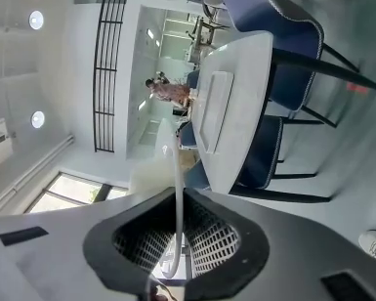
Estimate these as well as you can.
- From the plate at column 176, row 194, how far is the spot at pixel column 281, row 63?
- 48 centimeters
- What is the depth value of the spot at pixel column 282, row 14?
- 30 centimeters
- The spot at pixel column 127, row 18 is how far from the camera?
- 296 centimeters
